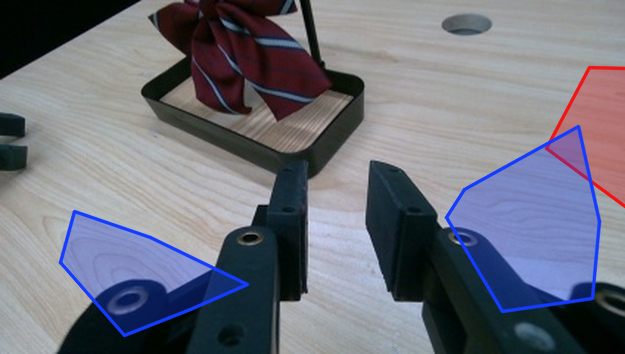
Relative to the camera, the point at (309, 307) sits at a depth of 6.9 in.
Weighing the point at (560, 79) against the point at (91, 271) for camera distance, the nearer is the point at (91, 271).
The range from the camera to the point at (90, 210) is 9.9 in.
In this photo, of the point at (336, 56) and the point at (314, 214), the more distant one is the point at (336, 56).
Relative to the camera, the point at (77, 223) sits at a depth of 9.6 in.
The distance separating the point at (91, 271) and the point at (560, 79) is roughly 15.1 in.
